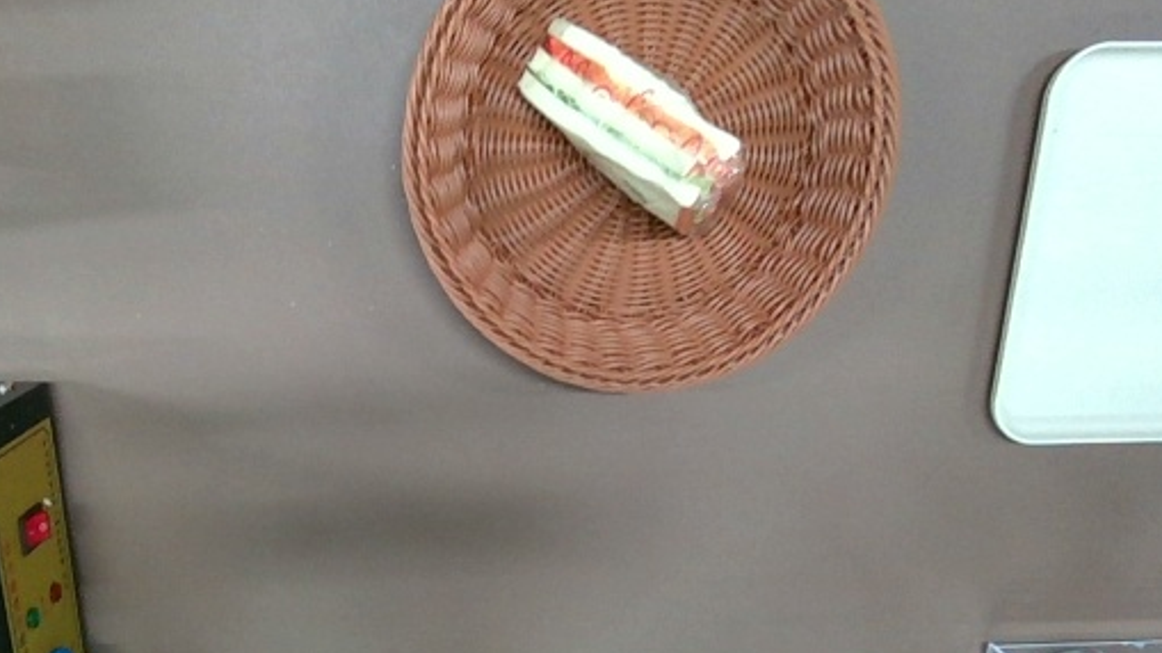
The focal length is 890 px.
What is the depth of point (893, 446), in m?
0.641
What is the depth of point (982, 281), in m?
0.607
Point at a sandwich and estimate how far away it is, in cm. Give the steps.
Pixel: (626, 122)
Opposite edges: (592, 163), (663, 80)
Span in pixels = √((663 − 592)² + (163 − 80)²) = 109 px
Actual span ≈ 5.8 cm
Distance = focal length × actual span / span in pixels = 890 × 5.8 / 109 = 47.4 cm
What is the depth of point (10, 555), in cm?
54.1
